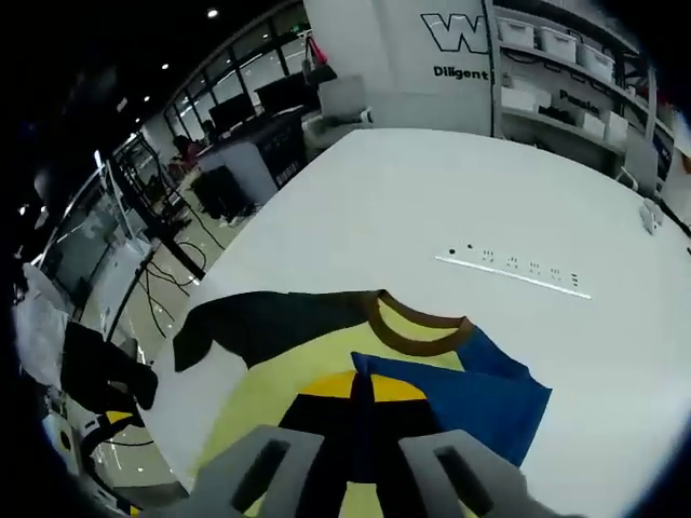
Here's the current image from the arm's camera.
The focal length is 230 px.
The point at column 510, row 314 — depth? 255 mm.
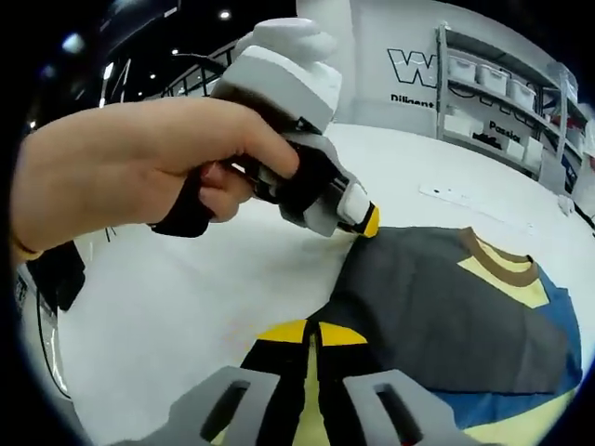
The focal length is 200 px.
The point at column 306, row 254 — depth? 189 mm.
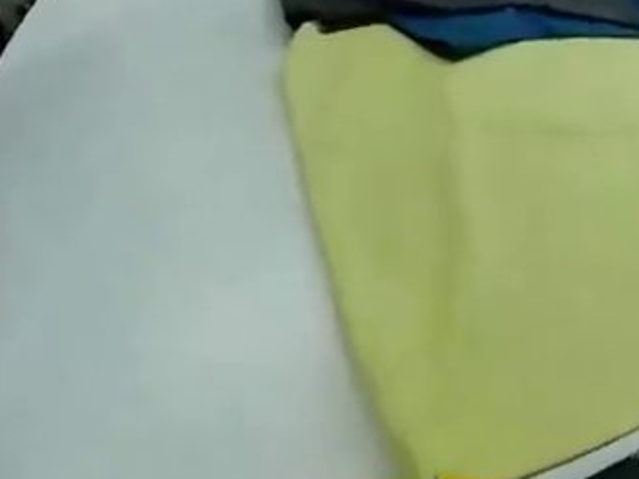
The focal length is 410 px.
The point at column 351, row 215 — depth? 168 mm.
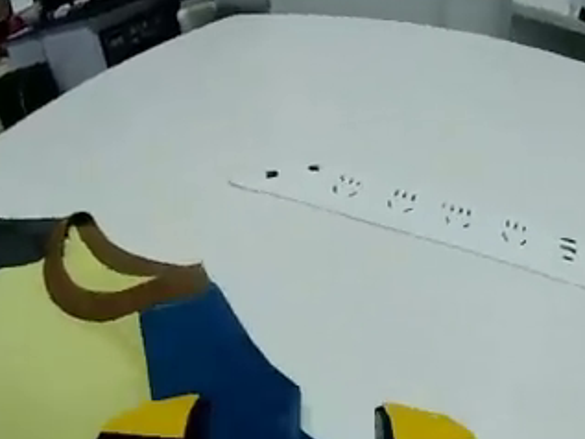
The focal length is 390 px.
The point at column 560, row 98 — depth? 415 mm.
